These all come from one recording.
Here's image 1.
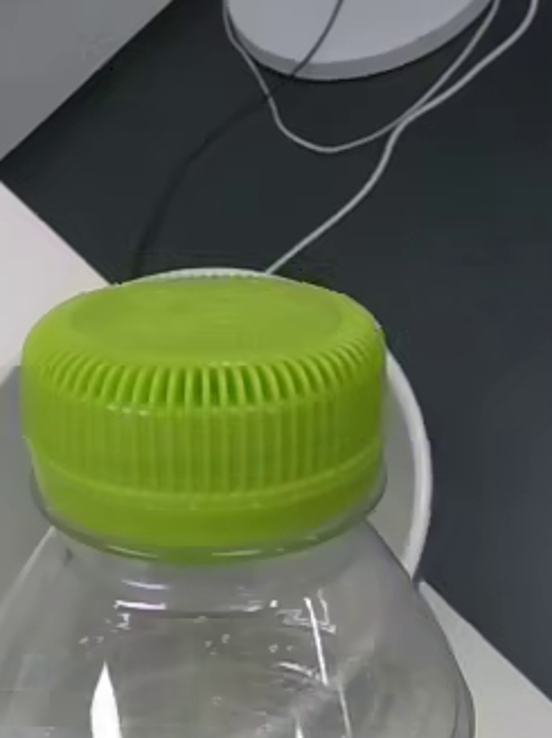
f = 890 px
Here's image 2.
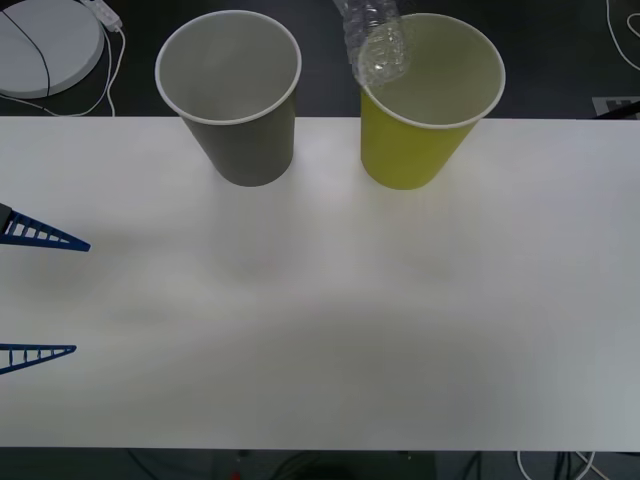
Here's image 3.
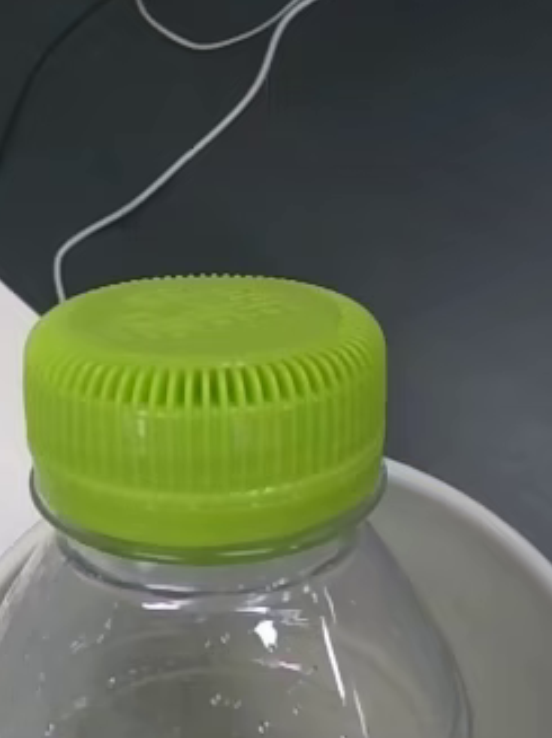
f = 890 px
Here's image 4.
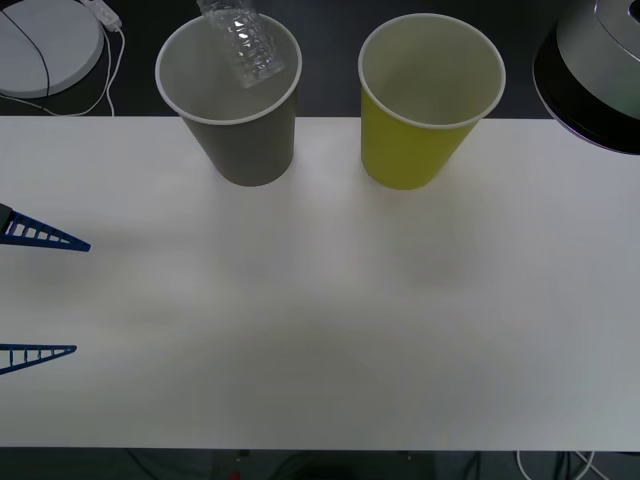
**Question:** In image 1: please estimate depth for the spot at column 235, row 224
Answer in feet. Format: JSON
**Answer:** {"value_ft": 5.7}

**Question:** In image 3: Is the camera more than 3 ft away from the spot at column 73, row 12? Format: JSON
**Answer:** {"value": true}

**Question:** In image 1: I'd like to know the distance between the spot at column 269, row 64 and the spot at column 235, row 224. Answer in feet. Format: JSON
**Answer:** {"value_ft": 1.3}

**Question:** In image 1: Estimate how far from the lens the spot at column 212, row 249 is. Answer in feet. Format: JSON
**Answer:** {"value_ft": 5.6}

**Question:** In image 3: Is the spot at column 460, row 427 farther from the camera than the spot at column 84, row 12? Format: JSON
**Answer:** {"value": false}

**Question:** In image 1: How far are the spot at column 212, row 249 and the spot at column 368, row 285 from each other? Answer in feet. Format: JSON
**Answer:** {"value_ft": 1.0}

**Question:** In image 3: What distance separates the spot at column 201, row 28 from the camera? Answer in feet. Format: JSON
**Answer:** {"value_ft": 5.2}

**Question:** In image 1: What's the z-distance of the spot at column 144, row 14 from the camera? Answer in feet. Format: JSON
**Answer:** {"value_ft": 6.9}

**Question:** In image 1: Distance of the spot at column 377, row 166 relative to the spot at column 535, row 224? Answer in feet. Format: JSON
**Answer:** {"value_ft": 1.1}

